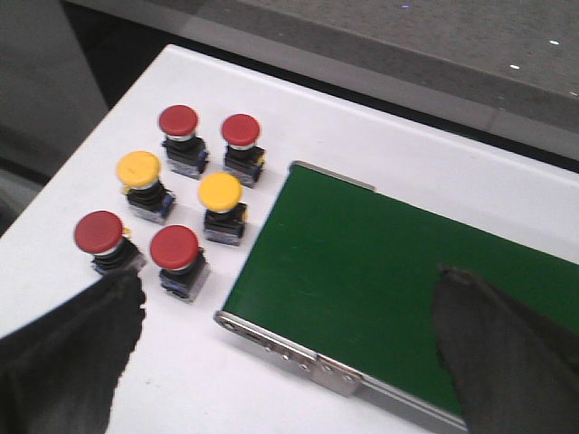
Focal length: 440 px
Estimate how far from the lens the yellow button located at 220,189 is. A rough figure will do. 379 mm
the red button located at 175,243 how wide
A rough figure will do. 35 mm
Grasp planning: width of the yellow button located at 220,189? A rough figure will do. 37 mm
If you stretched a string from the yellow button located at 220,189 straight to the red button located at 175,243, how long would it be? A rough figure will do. 60 mm
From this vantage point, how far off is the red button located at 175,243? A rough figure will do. 351 mm
